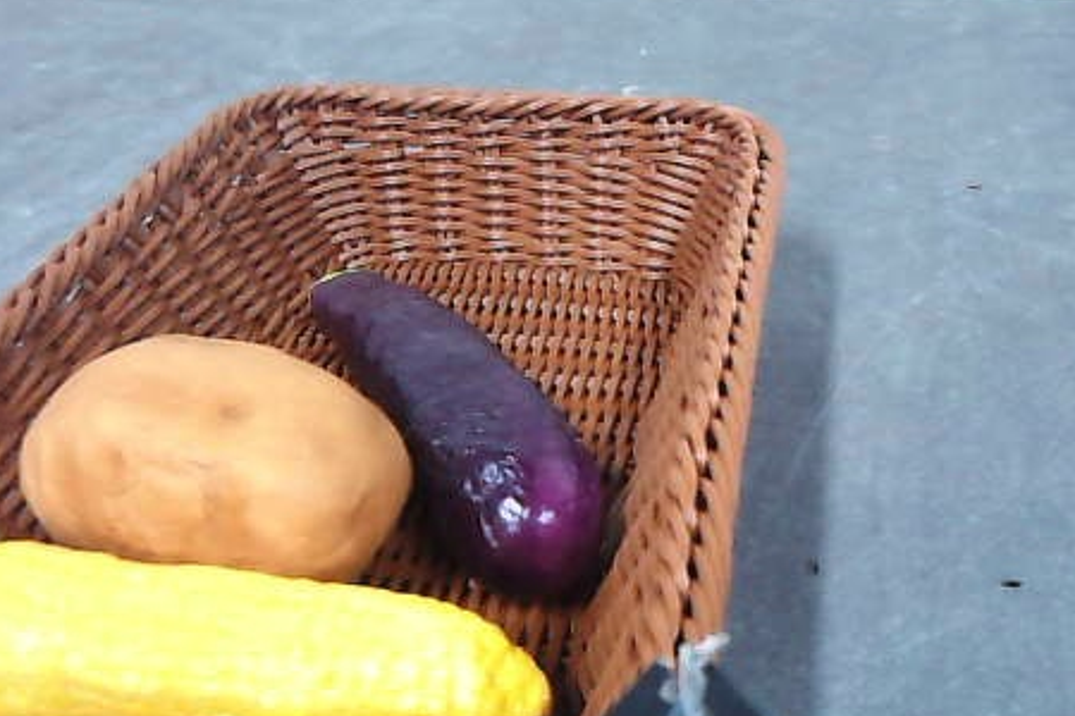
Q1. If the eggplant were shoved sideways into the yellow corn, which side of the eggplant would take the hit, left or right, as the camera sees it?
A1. Left

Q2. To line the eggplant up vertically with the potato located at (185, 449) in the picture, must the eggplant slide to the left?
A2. Yes

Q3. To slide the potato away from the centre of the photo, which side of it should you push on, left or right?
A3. Right

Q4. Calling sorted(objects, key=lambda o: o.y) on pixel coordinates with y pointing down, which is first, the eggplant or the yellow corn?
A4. The eggplant

